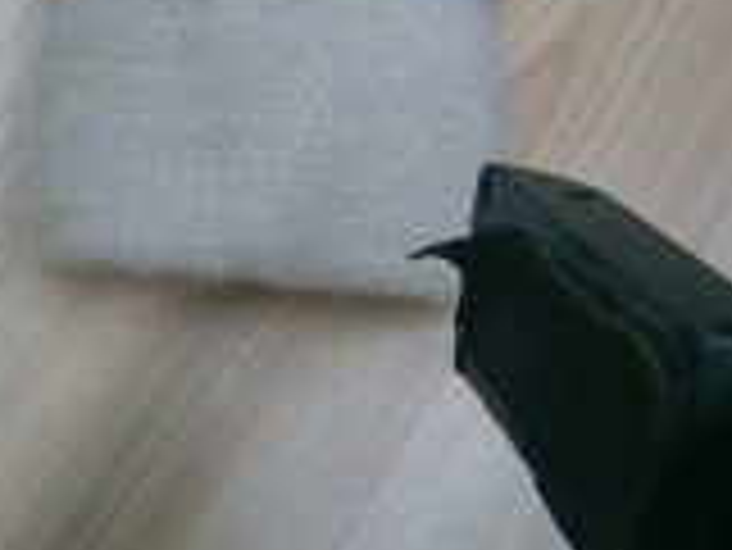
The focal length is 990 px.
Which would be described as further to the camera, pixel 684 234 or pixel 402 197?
pixel 684 234

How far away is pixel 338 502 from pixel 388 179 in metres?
0.051

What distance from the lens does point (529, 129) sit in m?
0.186

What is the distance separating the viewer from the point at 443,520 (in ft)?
0.526

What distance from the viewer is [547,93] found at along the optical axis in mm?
189

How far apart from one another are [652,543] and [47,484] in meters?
0.090

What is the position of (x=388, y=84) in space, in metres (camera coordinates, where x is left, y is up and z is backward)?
(-0.003, 0.030, -0.162)

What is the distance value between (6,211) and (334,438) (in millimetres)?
64

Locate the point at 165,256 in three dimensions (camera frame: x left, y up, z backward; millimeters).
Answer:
(29, 3, -143)

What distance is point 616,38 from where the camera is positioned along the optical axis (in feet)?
0.647

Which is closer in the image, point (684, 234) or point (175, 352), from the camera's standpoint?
point (175, 352)

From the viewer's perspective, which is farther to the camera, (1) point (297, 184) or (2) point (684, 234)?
(2) point (684, 234)

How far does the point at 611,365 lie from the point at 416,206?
76 mm

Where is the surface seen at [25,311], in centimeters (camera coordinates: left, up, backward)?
(5.3, -0.6, -14.8)

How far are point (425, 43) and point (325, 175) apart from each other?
0.099 ft

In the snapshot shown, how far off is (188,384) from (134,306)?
0.015 metres

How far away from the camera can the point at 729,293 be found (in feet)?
0.288

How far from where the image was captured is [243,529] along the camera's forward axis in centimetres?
15.0

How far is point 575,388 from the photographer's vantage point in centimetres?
9.4

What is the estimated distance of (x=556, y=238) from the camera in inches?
3.87

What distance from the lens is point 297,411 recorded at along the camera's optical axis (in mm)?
158
